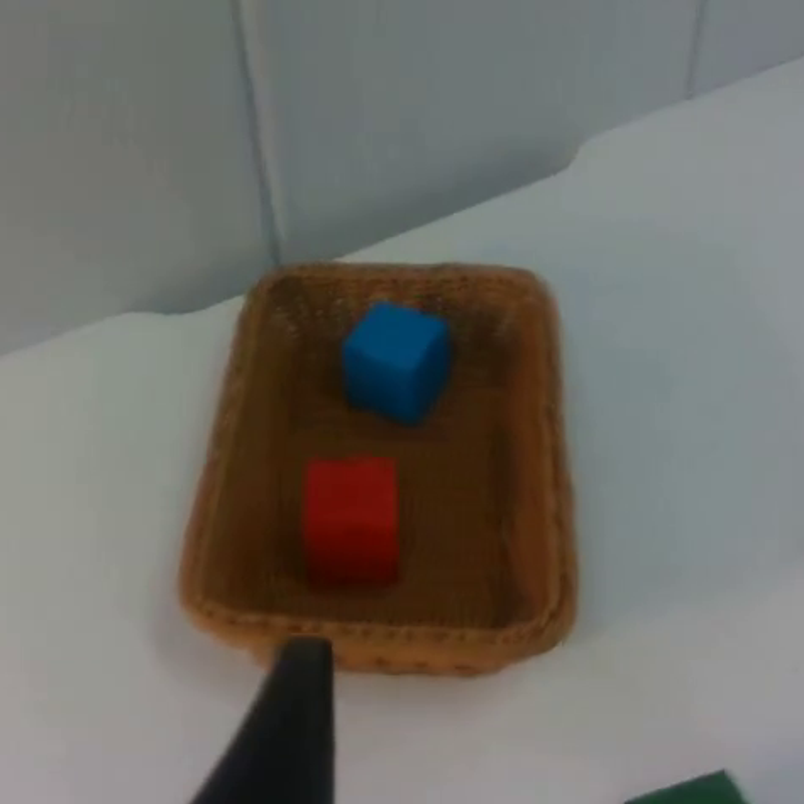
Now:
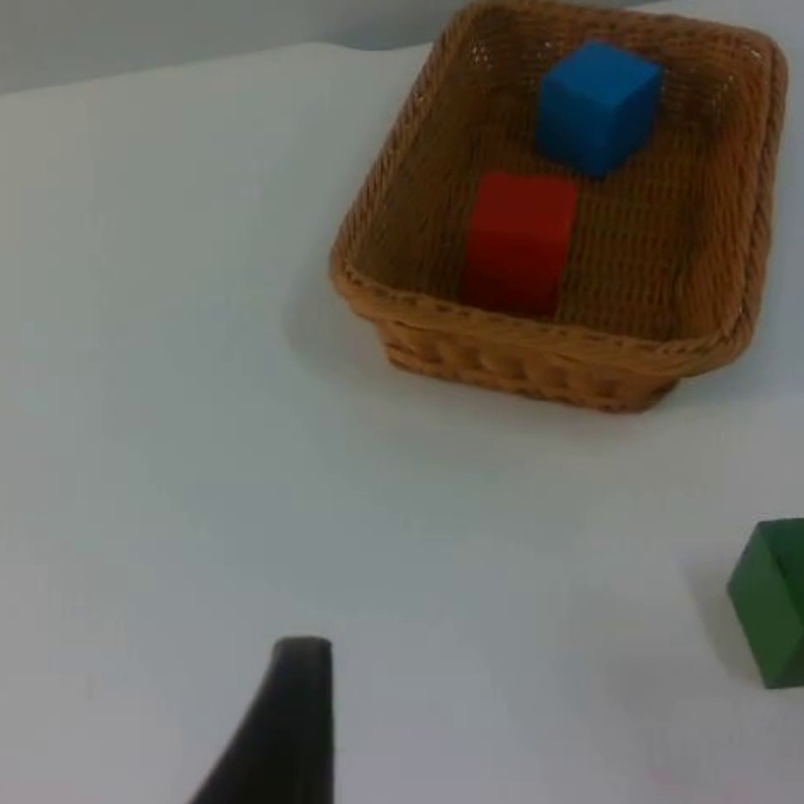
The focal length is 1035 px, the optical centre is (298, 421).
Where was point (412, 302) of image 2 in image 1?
[264, 624]
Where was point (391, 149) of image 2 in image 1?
[216, 451]
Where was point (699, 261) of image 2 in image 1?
[516, 508]
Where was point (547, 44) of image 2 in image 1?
[338, 300]
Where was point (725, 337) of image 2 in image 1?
[554, 613]
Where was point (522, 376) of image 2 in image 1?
[380, 664]
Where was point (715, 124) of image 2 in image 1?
[503, 354]
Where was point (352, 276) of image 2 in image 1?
[203, 608]
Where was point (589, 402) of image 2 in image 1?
[447, 673]
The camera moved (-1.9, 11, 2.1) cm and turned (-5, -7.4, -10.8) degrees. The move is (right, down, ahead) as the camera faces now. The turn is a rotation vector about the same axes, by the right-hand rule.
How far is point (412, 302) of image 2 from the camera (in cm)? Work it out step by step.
Same point in image 1: (264, 624)
Lens distortion: small
Without the rotation = (264, 624) rotated by (5, 7.4, 10.8) degrees = (368, 535)
Shift in y = 535 - 302 = 233 px
Pixels from centre = 535 - 421 = 114 px
Depth = (focal length * move down - pixels from centre * move ahead) / shift = (1035 * 11 - 114 * 2.1) / 233 = (11385 - 239.4) / 233 = 11145.6 / 233 = 47.8 cm
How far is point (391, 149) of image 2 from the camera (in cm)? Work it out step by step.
Same point in image 1: (216, 451)
Lens distortion: small
Without the rotation = (216, 451) rotated by (5, 7.4, 10.8) degrees = (354, 358)
Shift in y = 358 - 149 = 209 px
Pixels from centre = 358 - 421 = -63 px
Depth = (focal length * move down - pixels from centre * move ahead) / shift = (1035 * 11 - (-63) * 2.1) / 209 = (11385 - (-132.3)) / 209 = 11517.3 / 209 = 55.1 cm
